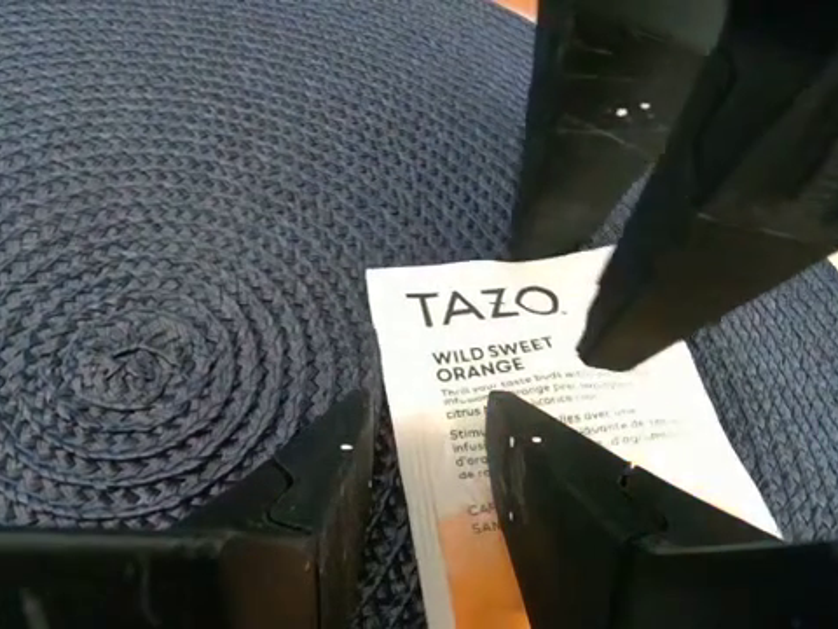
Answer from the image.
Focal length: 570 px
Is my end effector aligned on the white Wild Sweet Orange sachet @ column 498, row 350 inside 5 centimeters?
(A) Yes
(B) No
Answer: A
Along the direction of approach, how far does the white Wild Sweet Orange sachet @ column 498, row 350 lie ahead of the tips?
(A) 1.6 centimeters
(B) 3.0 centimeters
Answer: A
